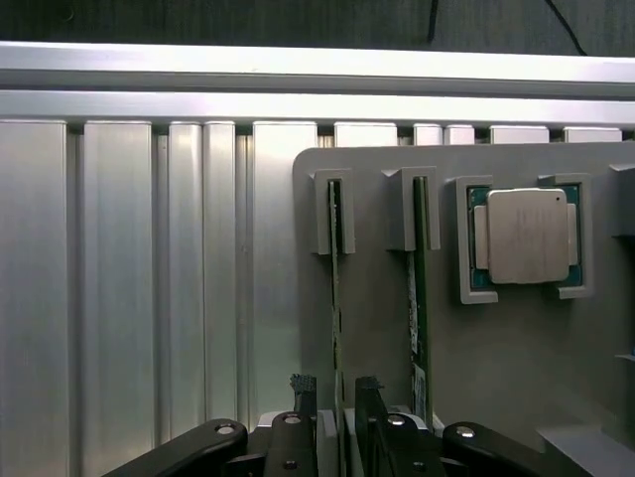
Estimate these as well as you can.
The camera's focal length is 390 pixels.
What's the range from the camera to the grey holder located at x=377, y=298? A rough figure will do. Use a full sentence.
Measured from the camera, the grey holder located at x=377, y=298 is 7 inches away.
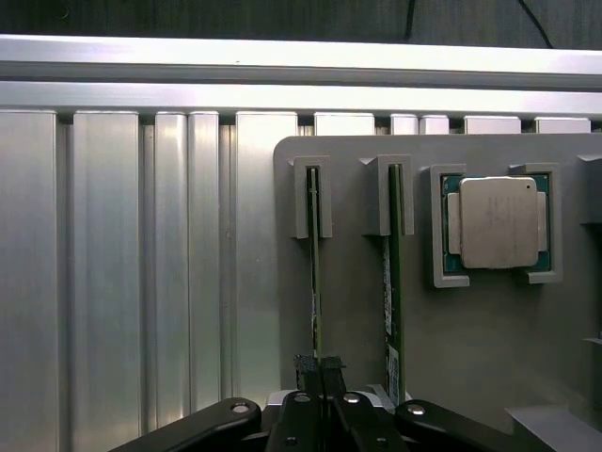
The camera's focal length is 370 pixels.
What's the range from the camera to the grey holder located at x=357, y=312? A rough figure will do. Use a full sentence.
Measured from the camera, the grey holder located at x=357, y=312 is 7 inches away.
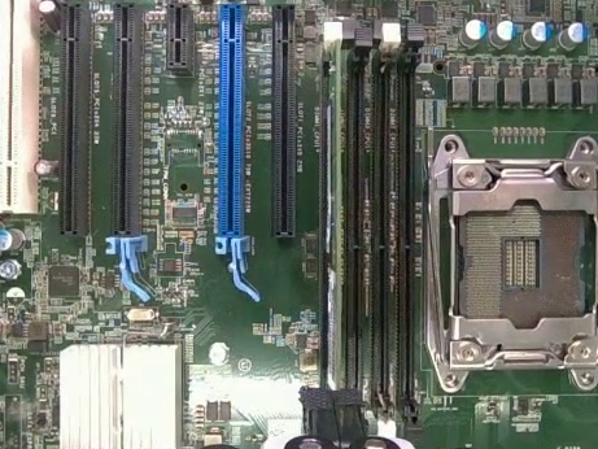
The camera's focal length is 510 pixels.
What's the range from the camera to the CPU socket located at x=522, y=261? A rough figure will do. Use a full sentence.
Measured from the camera, the CPU socket located at x=522, y=261 is 8 inches away.
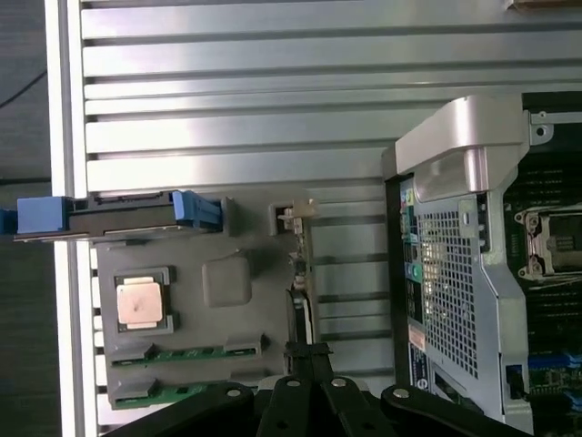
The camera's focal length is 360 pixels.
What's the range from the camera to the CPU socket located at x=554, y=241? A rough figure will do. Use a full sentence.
Measured from the camera, the CPU socket located at x=554, y=241 is 14 inches away.
